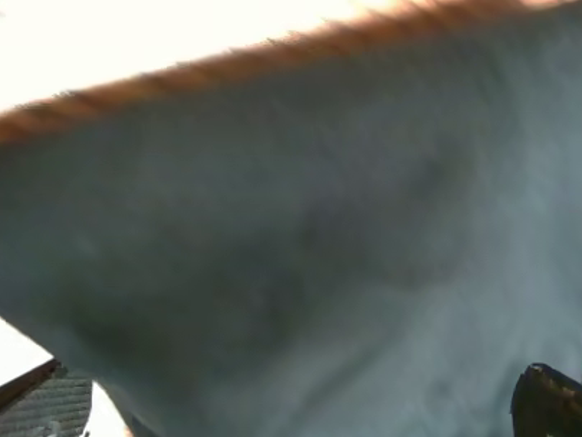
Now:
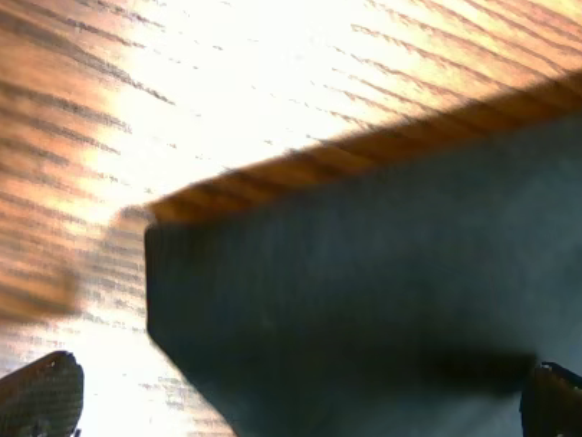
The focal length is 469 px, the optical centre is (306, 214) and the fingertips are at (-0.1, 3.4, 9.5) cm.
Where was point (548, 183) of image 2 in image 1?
[395, 97]
